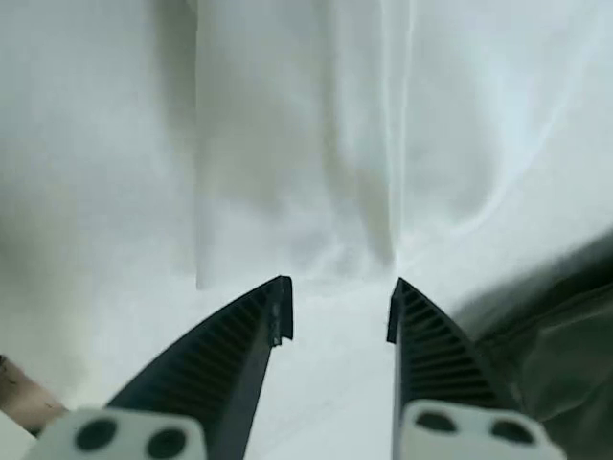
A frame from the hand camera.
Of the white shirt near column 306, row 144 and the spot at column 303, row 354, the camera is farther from the spot at column 303, row 354.
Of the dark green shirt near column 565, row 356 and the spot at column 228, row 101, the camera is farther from the dark green shirt near column 565, row 356.
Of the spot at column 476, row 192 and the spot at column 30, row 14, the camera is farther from the spot at column 476, row 192.
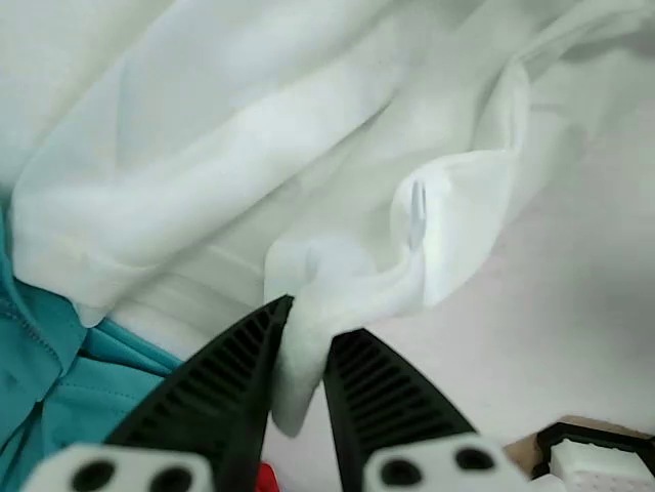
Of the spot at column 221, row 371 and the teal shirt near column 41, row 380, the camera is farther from the teal shirt near column 41, row 380.
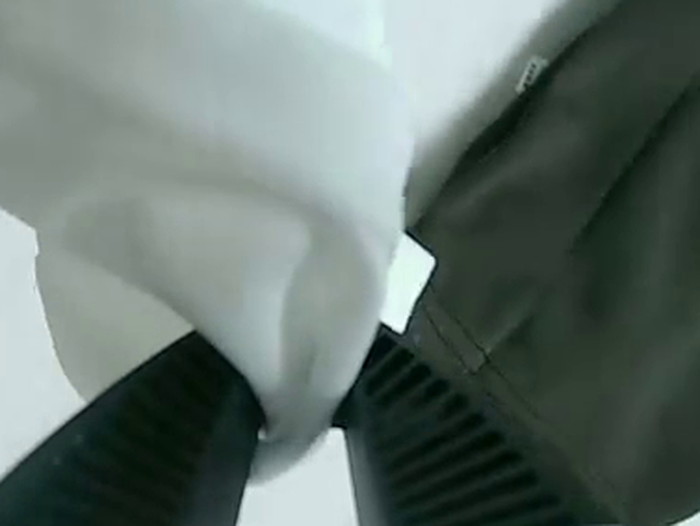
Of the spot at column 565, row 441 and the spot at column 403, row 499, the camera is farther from the spot at column 565, row 441.
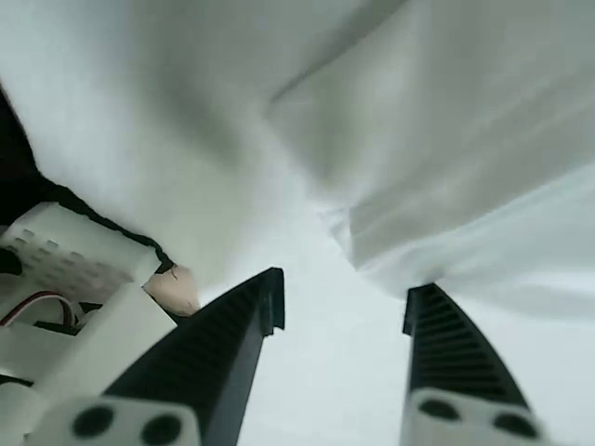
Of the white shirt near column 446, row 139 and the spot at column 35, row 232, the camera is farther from the spot at column 35, row 232.
